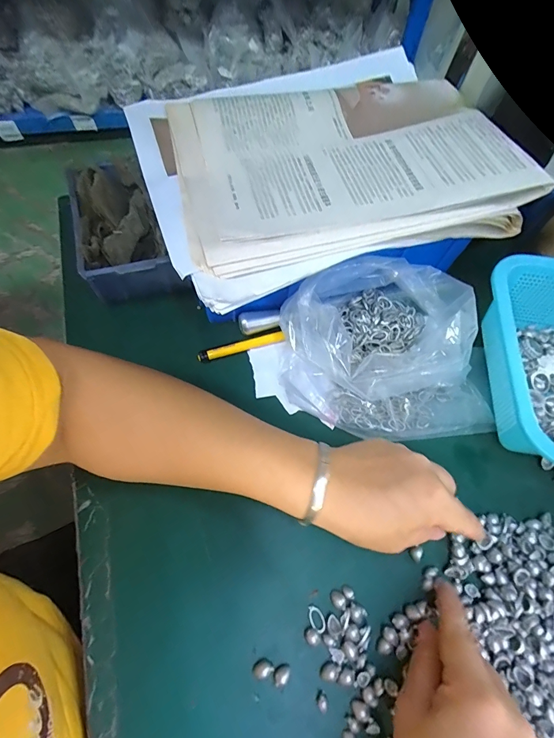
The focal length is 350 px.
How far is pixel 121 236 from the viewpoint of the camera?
1.100 feet

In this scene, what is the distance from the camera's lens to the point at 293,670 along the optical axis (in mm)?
240

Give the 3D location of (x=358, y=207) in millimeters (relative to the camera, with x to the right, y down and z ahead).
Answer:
(63, -125, 277)

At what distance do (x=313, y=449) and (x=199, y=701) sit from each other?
0.18 m

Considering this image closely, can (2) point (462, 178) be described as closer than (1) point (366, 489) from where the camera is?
No

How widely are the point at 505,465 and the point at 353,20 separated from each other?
1716 millimetres

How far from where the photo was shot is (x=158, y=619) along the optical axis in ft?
0.83

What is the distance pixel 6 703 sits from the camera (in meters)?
0.17

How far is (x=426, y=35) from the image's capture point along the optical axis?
4.362ft

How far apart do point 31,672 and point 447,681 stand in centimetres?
23.1

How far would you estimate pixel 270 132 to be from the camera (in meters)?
0.32

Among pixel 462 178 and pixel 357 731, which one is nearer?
pixel 357 731

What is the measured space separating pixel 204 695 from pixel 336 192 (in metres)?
0.37

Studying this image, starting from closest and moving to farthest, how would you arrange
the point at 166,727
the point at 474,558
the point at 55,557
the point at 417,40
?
the point at 166,727
the point at 474,558
the point at 55,557
the point at 417,40

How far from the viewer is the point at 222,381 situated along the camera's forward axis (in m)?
0.33

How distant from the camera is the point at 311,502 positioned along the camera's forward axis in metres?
0.23

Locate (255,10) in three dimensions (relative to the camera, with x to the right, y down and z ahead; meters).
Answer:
(-0.074, -1.208, 1.211)

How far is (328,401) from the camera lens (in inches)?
12.90

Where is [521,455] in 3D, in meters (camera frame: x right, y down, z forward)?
(0.222, 0.079, 0.322)

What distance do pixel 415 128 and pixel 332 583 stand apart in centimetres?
38.9

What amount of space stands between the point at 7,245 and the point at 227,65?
1189mm

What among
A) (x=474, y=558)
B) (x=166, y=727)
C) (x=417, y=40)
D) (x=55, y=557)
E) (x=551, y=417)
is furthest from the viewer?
(x=417, y=40)

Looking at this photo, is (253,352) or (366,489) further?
(253,352)
